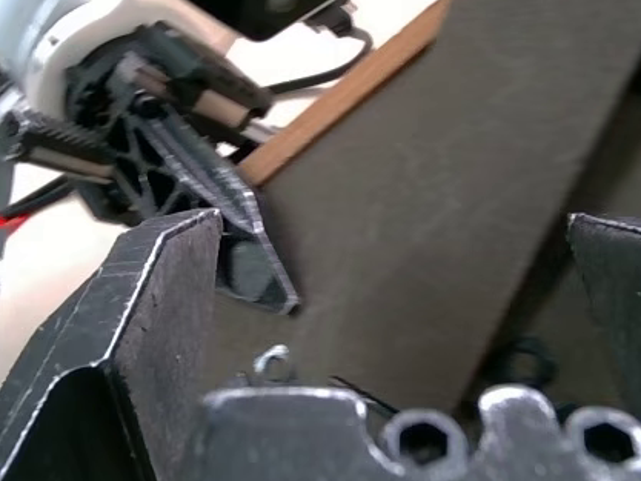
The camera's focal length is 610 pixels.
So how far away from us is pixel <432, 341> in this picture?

Its depth is about 13.3 centimeters.

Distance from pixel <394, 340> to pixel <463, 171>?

4.3 centimeters

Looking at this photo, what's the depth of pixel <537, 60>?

The camera is 13.8 centimeters from pixel <537, 60>.

